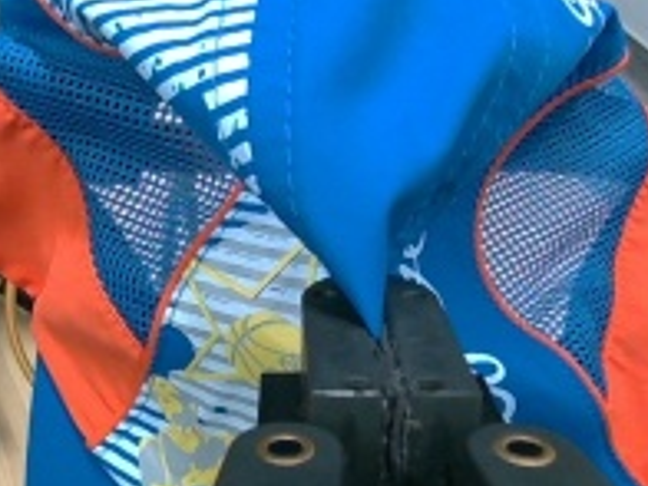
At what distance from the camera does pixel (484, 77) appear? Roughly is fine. 0.11 m
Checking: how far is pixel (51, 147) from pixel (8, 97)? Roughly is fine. 0.01 m
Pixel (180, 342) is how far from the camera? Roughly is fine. 0.13 m
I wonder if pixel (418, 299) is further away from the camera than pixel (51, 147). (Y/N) N
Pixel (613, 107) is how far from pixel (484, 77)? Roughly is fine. 0.04 m
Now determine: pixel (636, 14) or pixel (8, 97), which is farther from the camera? Pixel (636, 14)
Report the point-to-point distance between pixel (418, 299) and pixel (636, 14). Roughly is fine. 1.69 m
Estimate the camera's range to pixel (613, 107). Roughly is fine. 0.13 m
